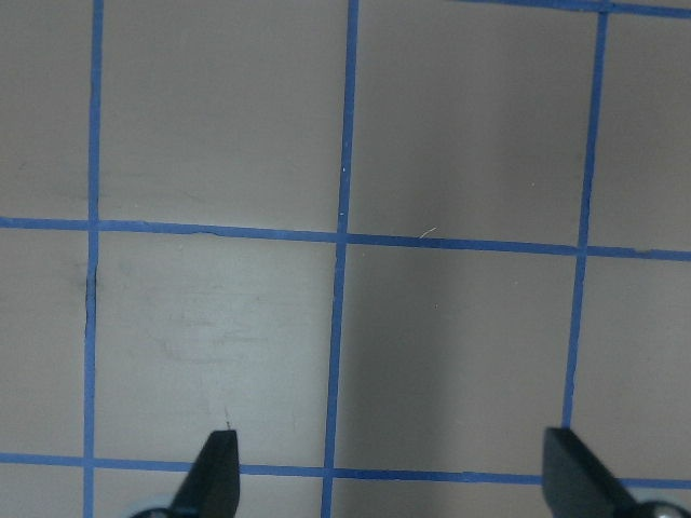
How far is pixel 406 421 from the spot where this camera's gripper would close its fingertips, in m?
0.366

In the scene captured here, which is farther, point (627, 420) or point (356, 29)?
point (627, 420)

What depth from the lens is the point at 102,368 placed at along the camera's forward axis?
1.621 feet

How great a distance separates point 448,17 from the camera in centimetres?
48.2

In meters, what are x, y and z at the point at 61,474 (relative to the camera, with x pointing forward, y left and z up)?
(0.500, 0.291, -0.218)

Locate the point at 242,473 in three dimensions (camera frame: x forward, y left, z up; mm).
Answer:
(506, 109, -218)

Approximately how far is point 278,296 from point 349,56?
0.243 meters

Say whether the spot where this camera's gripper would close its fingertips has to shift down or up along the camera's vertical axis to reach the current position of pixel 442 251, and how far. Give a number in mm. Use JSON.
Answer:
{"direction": "up", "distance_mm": 65}

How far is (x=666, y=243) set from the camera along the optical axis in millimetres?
504

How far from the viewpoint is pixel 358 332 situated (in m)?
0.500

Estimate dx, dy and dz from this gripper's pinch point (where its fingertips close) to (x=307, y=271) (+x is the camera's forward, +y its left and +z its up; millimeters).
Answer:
(334, 55, 45)

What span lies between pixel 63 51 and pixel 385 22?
309 mm

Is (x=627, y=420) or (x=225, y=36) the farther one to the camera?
(x=627, y=420)

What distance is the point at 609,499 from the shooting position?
0.361 ft

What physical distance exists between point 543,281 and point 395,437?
0.715 feet

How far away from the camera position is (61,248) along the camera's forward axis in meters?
0.485

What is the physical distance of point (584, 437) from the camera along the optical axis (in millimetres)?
515

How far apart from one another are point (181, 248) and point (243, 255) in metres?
0.060

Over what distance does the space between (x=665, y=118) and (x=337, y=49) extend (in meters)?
0.332

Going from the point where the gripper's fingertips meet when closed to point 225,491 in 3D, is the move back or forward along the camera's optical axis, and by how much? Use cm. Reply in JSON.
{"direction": "back", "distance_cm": 2.9}

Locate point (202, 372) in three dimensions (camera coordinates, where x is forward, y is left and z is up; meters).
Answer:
(0.498, 0.147, -0.115)

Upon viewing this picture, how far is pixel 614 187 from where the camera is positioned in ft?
1.635

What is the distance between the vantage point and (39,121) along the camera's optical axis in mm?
476

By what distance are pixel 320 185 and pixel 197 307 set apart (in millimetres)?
171
